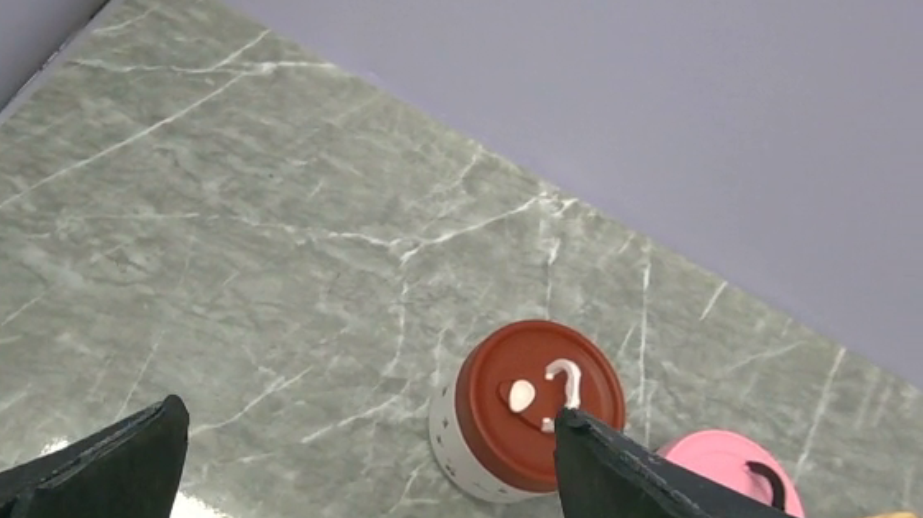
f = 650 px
(1) How close are the fingertips to the red-brown lid at pixel (507, 441), distance-wise? Roughly is fine.
Solution: The red-brown lid at pixel (507, 441) is 11 inches away.
(2) sideways offset the pink lid at pixel (716, 454) vs gripper
Roughly is fine.
Solution: From here, 9 inches right.
(3) In the direction the gripper is pointing, how far off is the pink lid at pixel (716, 454)? Roughly is fine.
Solution: About 6 inches.
